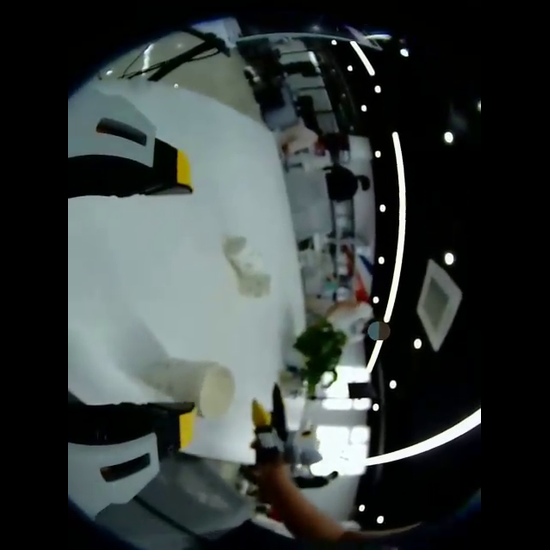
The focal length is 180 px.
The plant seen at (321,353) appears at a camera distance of 0.757 meters.
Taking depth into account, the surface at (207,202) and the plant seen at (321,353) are 0.717 meters apart.
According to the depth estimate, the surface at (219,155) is 0.340 meters from the camera.
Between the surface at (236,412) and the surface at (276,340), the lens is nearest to the surface at (236,412).
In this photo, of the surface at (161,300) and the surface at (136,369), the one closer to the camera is the surface at (136,369).
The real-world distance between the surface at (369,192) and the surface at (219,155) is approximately 5.173 meters.
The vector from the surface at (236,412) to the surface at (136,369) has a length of 0.334 meters.
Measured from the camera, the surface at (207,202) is 0.325 meters away.
